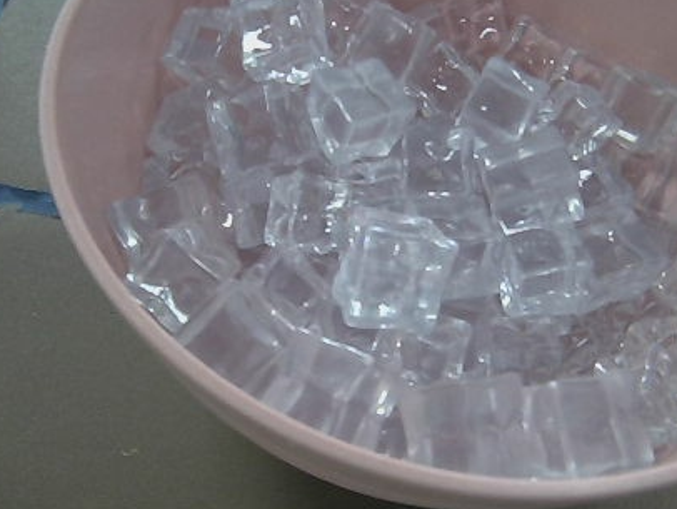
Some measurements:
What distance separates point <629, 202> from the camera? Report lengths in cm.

23.0 cm

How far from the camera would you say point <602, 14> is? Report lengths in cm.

26.0 cm

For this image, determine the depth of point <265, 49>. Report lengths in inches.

8.9 in

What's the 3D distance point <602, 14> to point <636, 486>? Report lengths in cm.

17.3 cm

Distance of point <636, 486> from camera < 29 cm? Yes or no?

yes

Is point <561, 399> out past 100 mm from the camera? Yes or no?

yes

